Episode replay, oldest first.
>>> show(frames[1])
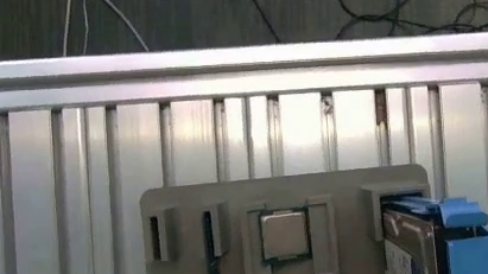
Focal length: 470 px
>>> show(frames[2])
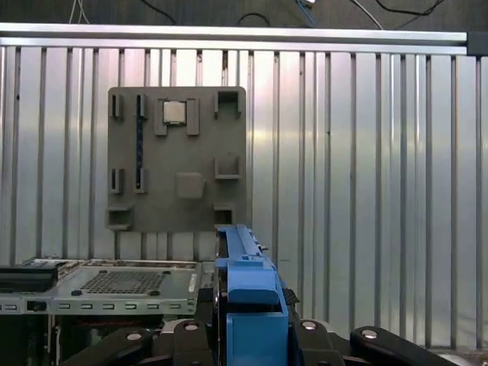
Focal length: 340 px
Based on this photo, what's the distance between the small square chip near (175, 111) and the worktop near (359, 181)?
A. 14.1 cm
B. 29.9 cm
B
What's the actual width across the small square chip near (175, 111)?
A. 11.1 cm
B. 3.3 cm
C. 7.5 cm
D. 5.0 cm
B
